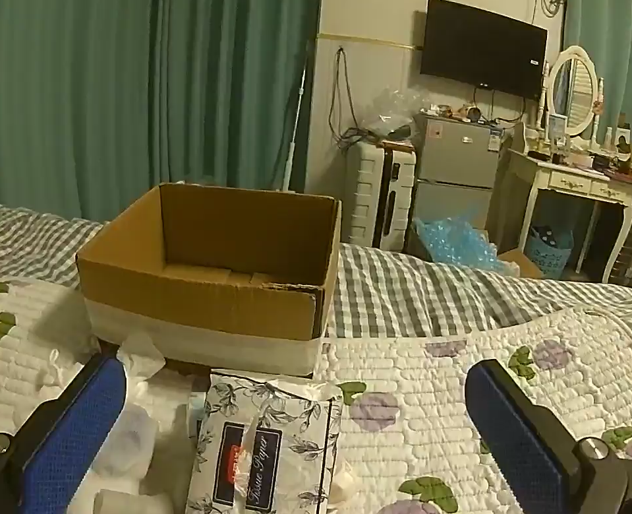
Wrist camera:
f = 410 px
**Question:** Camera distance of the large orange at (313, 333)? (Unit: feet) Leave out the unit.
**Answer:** Not in view.

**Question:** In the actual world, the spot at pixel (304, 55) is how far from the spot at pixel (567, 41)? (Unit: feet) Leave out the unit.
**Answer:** 5.0

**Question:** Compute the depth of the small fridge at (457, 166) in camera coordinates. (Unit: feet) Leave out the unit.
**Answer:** 5.7

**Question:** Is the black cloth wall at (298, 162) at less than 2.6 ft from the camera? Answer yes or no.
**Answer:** No black cloth wall in view.

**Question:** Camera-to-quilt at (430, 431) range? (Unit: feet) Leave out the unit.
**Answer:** 1.0

